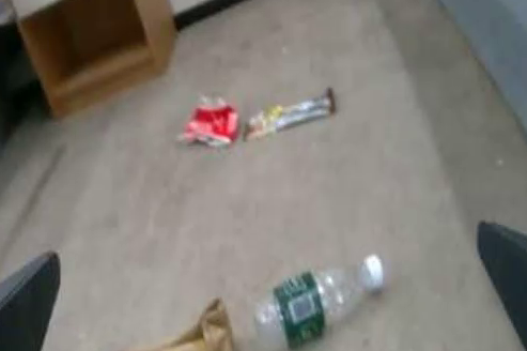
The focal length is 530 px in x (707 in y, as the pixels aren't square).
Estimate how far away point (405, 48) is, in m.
1.192
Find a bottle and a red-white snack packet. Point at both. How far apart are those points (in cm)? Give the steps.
Bottle: pixel (312, 302), depth ≈ 68.3 cm
Red-white snack packet: pixel (213, 125), depth ≈ 123.8 cm
Difference across the image ≈ 26.5 cm
Depth difference = 123.8 - 68.3 = 55.5 cm
Straight-line distance = √(difference across the image² + depth difference²) = √(26.5² + 55.5²) = 61.5 cm
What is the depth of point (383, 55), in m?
1.212
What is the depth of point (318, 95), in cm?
119.6
